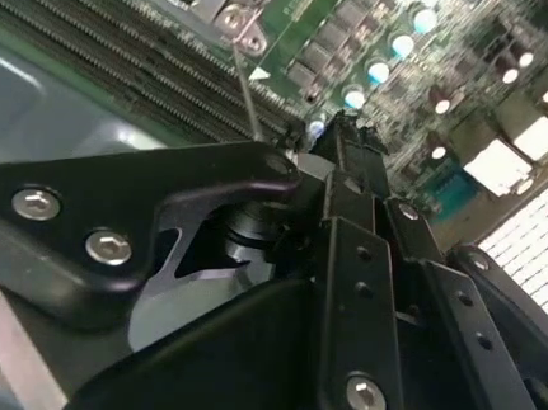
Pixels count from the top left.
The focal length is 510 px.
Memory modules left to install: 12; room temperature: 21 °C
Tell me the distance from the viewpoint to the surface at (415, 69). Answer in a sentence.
Relative to the camera, the surface at (415, 69) sits at a depth of 19.9 centimetres.
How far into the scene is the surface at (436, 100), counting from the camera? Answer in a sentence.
Relative to the camera, the surface at (436, 100) sits at a depth of 20.1 centimetres.
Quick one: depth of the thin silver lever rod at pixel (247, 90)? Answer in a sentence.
In this image, the depth of the thin silver lever rod at pixel (247, 90) is roughly 21.0 centimetres.
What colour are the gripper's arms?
The gripper's arms are black.
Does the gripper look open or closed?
Closed, or nearly closed.
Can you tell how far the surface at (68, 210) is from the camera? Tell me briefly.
The surface at (68, 210) sits 7.5 centimetres from the camera.
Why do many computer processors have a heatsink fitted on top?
A heatsink draws heat away from the processor so it doesn't get too hot.
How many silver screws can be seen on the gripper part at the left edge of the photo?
There are two silver screws on that part.
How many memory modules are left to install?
There are 12 memory modules left to install.
